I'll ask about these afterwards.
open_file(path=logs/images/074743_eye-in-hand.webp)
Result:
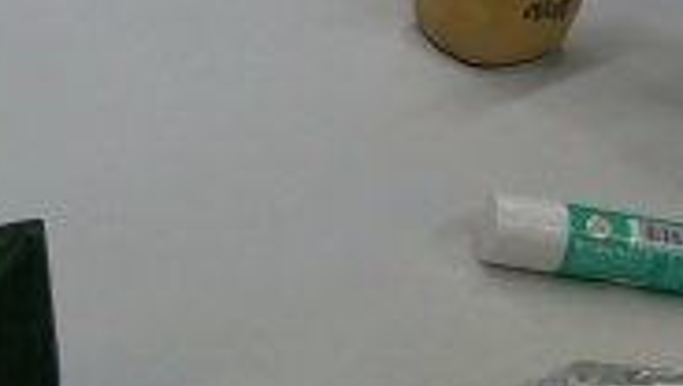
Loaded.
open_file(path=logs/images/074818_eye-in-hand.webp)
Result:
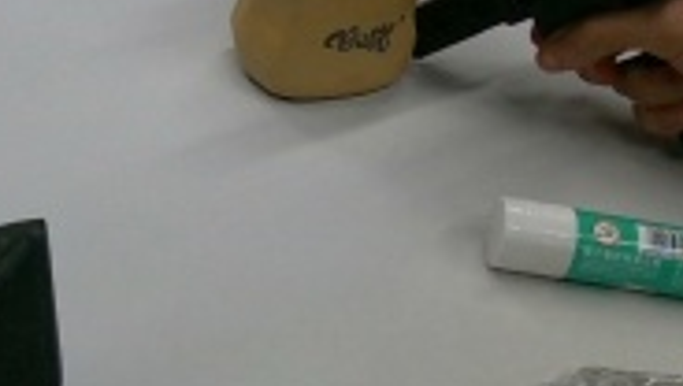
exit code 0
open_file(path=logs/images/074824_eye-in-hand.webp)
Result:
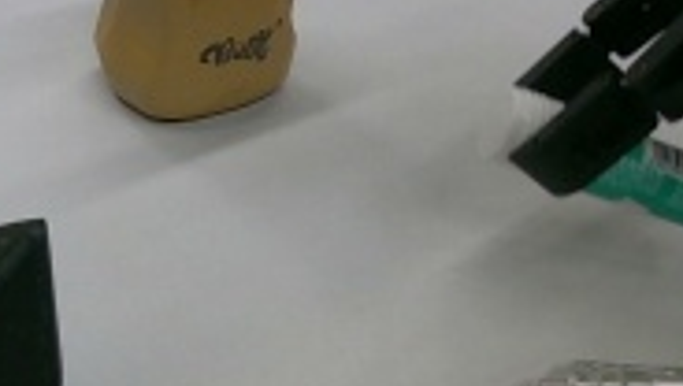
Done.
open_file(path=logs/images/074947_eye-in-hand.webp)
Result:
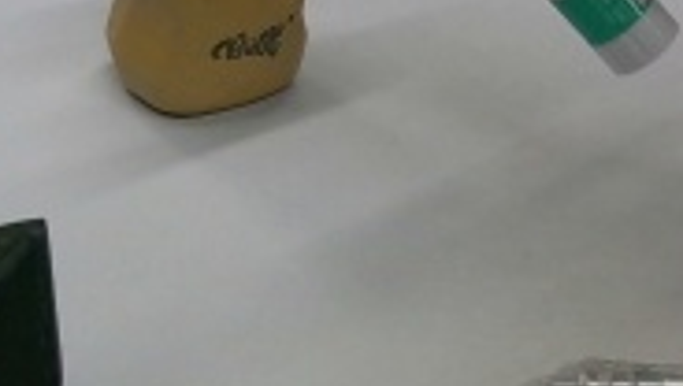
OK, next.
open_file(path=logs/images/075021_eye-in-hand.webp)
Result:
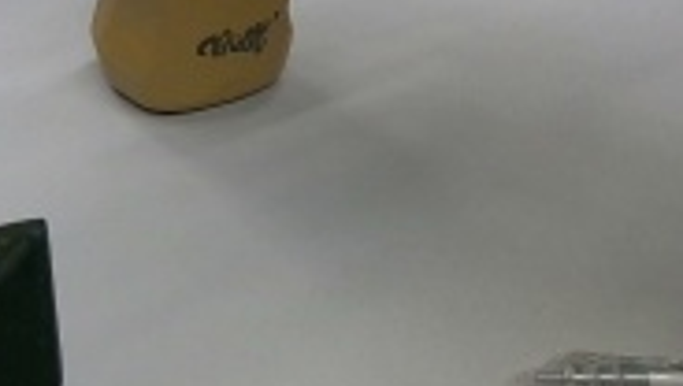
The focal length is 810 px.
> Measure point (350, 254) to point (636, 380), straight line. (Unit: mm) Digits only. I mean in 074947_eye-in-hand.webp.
102
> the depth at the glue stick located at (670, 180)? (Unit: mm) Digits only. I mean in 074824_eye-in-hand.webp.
263
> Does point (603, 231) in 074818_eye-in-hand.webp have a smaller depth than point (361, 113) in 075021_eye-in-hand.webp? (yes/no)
yes
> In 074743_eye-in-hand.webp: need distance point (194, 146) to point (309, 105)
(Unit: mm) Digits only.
60
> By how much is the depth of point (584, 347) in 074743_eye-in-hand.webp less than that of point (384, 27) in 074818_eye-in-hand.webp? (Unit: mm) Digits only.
82
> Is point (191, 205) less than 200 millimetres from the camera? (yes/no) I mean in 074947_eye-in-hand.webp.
no
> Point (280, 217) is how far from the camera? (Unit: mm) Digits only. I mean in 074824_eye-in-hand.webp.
298
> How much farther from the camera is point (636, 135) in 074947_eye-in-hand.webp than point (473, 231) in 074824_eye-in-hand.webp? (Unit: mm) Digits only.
69
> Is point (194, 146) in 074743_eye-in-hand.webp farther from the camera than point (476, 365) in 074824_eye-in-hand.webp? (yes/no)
yes
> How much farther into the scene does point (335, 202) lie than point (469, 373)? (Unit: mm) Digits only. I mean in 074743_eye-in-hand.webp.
54
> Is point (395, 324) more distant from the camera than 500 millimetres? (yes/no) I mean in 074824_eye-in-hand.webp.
no
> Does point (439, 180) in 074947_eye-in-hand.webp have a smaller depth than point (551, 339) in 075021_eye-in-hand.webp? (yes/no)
no
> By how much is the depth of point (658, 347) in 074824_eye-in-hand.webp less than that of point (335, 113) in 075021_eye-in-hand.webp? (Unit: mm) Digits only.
77
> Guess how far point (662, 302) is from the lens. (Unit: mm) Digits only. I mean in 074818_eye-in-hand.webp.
297
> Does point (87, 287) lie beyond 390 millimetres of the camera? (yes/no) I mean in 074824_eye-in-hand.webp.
no
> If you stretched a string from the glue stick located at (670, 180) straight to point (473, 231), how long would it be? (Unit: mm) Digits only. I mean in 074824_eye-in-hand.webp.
75
